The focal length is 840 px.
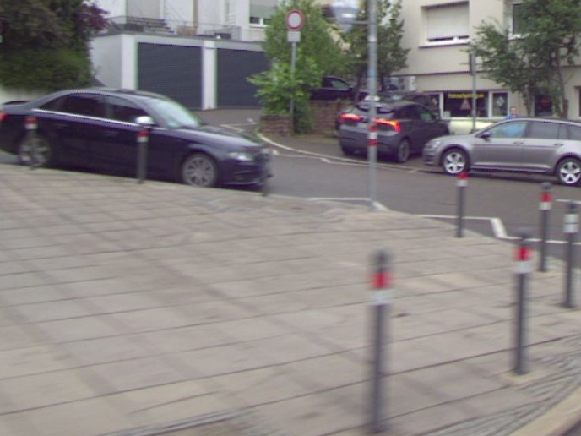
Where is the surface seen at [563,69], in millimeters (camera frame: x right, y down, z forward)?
(8329, -4309, 24574)

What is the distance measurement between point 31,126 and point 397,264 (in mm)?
7332

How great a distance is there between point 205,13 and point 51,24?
1268cm

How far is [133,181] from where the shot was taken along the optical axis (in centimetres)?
1277

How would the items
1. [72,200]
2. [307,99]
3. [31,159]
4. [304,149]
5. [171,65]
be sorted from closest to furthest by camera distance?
[72,200] → [31,159] → [304,149] → [307,99] → [171,65]

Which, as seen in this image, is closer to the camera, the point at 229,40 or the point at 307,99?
the point at 307,99

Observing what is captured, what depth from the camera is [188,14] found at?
39.0m

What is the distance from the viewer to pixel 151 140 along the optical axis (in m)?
13.5

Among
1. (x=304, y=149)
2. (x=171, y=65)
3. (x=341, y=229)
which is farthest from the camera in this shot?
(x=171, y=65)

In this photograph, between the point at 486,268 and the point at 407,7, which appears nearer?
the point at 486,268

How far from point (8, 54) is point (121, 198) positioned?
18.5m

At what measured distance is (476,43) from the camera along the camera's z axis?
25.3 m

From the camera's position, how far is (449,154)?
18909 millimetres

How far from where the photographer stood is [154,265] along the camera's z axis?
7611 mm

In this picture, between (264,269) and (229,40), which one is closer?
(264,269)

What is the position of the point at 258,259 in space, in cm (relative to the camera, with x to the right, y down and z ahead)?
(-28, 37, 792)

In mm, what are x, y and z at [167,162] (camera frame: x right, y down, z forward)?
(-1922, -854, 13663)

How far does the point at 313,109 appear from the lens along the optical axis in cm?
2665

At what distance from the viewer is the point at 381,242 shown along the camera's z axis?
9102 millimetres

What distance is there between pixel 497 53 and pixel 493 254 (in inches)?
638

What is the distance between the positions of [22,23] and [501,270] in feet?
72.8

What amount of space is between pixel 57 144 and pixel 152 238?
5.90m

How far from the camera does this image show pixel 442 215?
1198cm
